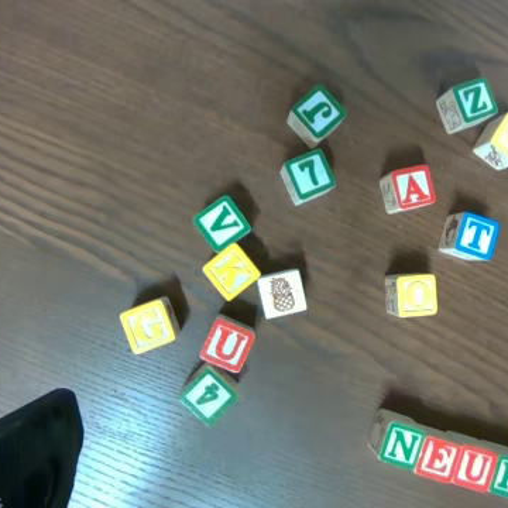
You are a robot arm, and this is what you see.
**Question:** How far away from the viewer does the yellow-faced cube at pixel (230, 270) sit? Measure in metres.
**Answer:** 0.321 m

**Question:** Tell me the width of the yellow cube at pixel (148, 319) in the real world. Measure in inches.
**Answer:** 1.3 in

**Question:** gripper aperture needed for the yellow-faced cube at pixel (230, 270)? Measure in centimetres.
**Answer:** 2.9 cm

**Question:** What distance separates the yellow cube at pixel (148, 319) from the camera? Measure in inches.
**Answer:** 12.3 in

